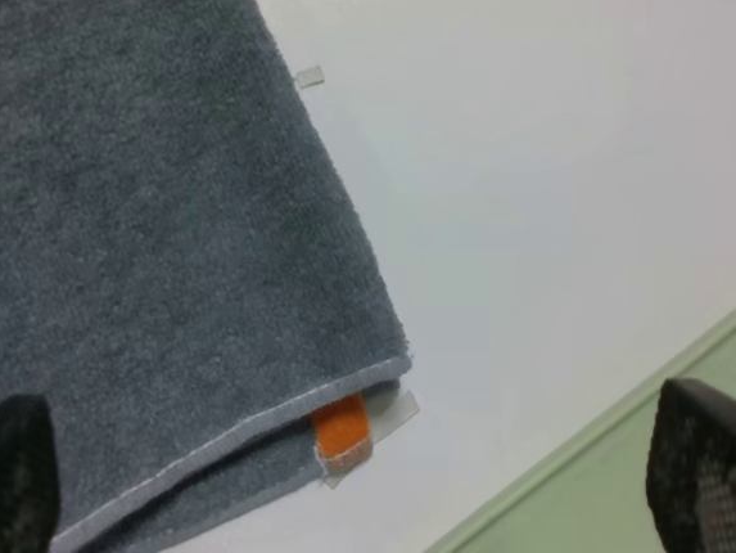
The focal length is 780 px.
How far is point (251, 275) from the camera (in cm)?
23.1
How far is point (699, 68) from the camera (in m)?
0.293
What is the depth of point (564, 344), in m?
0.274
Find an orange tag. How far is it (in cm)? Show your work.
Location: (343, 427)
Edges: (316, 438), (369, 427)
Size in the image = sqrt((369 - 316)**2 + (438 - 427)**2) = 54 px
Real size ~ 1.7 cm
Depth = focal length * real size / size in the image = 780 * 1.7 / 54 = 24.6 cm
